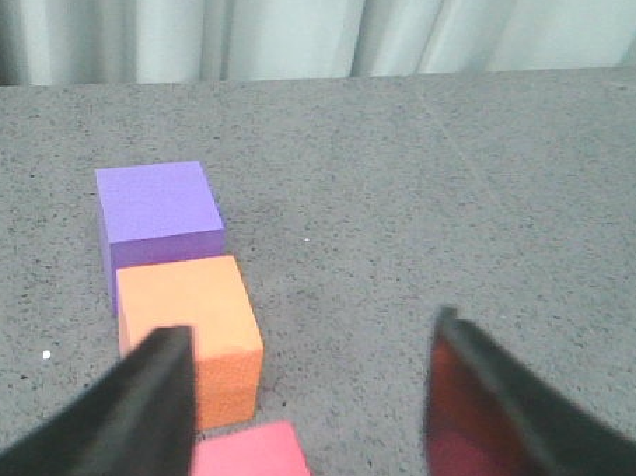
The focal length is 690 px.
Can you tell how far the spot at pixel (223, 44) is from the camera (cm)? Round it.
Approximately 61 cm.
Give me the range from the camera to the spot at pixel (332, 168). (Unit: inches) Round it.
That's 21 in.
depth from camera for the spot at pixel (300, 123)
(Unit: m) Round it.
It's roughly 0.56 m from the lens.
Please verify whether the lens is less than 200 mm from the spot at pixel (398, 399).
nope
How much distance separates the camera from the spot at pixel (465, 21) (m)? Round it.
Looks like 0.62 m.
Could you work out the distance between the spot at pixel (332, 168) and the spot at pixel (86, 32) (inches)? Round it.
It's about 9 in.
